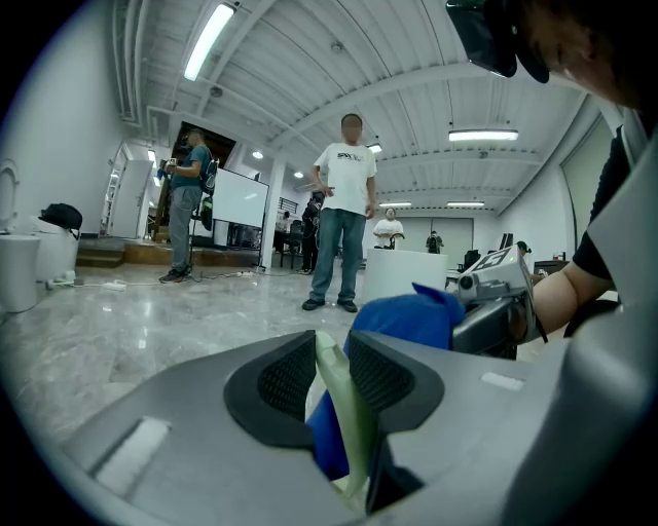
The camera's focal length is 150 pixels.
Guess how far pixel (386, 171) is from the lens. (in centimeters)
362.5 centimeters
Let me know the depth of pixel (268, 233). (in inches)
123.4 inches
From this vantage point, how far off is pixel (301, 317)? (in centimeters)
102.2 centimeters
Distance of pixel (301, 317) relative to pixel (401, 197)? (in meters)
5.035 meters
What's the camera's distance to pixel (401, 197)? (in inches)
183.3 inches
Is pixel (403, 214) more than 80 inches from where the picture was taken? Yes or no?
yes
